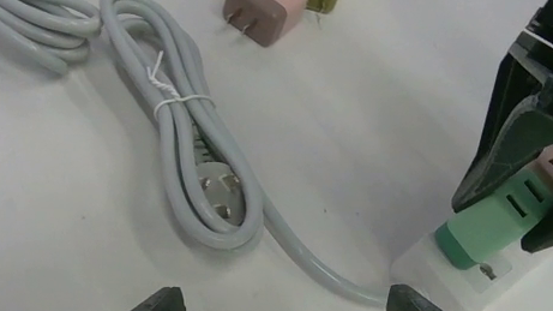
Does the green plug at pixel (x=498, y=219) come in wider than 0.049 m? Return JSON.
Answer: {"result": false}
To get the green plug to the horizontal middle of the wrist-camera image, which way does it need to be moved sideways? Return JSON.
Answer: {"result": "left"}
